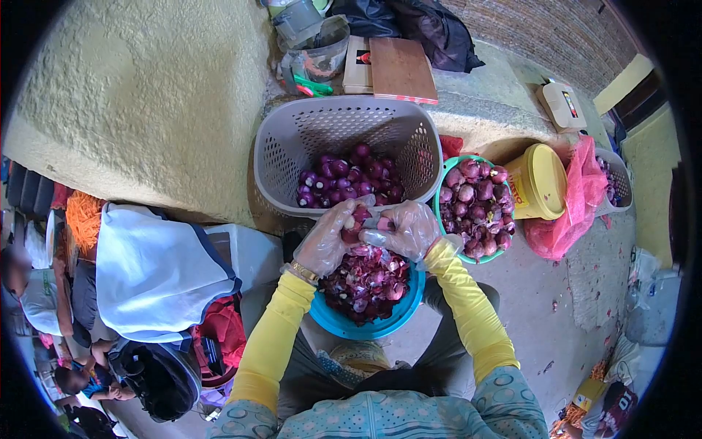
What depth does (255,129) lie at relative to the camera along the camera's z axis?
0.57 metres

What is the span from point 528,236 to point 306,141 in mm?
1060

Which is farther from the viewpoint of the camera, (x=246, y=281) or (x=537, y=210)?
(x=537, y=210)

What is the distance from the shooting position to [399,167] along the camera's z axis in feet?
2.61

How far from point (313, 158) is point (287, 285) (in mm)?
595

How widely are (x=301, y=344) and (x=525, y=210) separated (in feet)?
2.93

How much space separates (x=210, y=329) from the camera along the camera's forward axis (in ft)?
1.42

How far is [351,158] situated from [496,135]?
0.56m

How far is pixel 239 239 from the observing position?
510 mm

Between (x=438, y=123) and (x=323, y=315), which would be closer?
(x=438, y=123)

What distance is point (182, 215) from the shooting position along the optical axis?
1.410 feet

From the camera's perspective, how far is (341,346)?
2.433 feet

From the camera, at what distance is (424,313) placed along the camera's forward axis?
82.0cm

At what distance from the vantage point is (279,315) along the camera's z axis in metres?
0.33

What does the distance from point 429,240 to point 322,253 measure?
175 mm

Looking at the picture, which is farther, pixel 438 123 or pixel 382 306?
pixel 382 306

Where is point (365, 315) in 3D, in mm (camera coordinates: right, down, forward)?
(79, 328, 725)

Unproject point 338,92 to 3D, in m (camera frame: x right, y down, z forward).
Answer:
(-0.013, -0.385, 0.604)

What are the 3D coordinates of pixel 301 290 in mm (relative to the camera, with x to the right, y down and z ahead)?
(-64, 111, 342)

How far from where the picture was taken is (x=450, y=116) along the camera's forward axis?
0.58 m

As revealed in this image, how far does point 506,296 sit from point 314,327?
87.4 centimetres
